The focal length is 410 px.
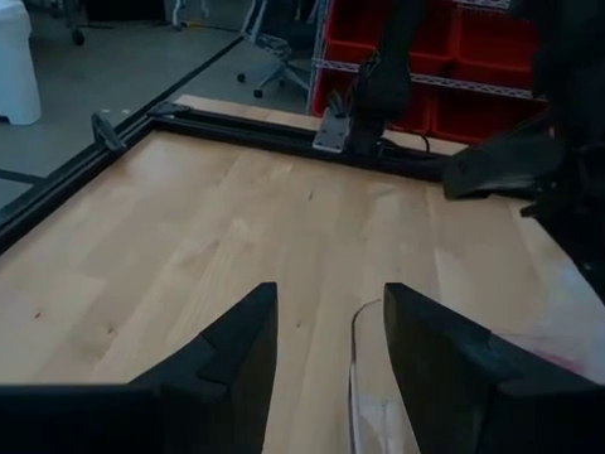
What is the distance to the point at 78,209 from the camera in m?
0.504

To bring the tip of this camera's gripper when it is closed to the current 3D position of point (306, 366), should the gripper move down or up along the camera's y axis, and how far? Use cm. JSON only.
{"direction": "down", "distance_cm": 10.5}

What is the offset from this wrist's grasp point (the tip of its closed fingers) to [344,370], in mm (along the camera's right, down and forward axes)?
(30, 108, 256)

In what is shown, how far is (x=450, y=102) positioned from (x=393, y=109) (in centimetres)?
153.7

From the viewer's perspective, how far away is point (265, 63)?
3.751 m

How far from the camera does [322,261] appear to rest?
0.480 m

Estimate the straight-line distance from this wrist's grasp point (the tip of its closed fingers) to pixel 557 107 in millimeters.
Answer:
201

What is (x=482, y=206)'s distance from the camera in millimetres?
630

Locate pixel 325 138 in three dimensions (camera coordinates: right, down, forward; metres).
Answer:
(0.039, -0.152, 0.703)

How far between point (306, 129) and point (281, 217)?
0.923ft

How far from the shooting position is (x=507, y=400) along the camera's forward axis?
55 millimetres

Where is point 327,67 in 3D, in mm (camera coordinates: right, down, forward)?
(111, -729, 1871)

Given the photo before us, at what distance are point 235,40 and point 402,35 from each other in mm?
4120

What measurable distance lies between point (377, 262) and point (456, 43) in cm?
169.5

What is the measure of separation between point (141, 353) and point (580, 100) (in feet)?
1.196

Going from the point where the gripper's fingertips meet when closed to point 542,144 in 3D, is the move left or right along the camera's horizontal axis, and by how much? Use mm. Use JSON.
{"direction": "right", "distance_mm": 106}

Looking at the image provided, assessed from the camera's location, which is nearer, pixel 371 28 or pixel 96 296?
pixel 96 296

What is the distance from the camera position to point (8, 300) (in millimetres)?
379

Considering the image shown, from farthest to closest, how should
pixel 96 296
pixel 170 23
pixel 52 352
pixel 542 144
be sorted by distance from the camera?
1. pixel 170 23
2. pixel 96 296
3. pixel 52 352
4. pixel 542 144

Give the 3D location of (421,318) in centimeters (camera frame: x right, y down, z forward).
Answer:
(2.4, 1.8, 8.2)

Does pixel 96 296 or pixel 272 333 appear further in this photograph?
pixel 96 296

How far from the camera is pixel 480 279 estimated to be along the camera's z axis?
490mm

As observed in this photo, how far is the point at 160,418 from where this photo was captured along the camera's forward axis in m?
0.035

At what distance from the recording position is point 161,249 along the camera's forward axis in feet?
1.522

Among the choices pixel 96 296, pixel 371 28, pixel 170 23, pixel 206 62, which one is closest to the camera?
pixel 96 296

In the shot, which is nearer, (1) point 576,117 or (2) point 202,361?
(2) point 202,361

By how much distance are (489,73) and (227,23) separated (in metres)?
3.665
